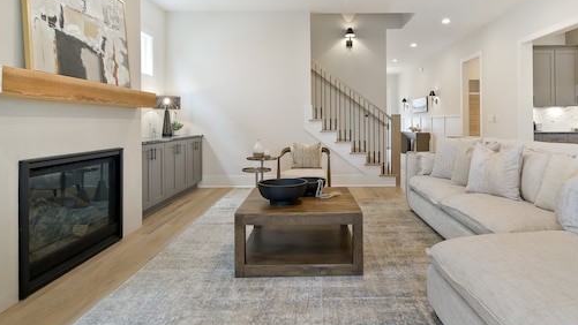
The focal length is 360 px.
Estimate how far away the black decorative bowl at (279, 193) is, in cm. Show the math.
Edges: (257, 187), (306, 187)
Physical size ≈ 38.4 cm
Size in pixels = 306 - 257 = 49 px
Distance from the camera = focal length × physical size / size in pixels = 360 × 38.4 / 49 = 282.1 cm
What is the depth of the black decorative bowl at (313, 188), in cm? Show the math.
Edges: (302, 179), (325, 179)
Physical size ≈ 19.8 cm
Size in pixels = 325 - 302 = 23 px
Distance from the camera = focal length × physical size / size in pixels = 360 × 19.8 / 23 = 309.9 cm
